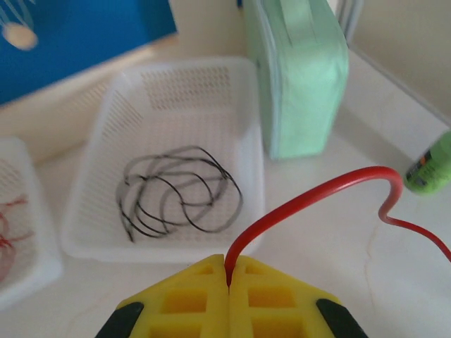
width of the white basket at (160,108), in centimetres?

About 26.4cm

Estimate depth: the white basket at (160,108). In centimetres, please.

About 56.6cm

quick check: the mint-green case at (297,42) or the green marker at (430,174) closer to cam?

The mint-green case

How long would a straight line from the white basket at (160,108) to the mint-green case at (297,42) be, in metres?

About 0.333m

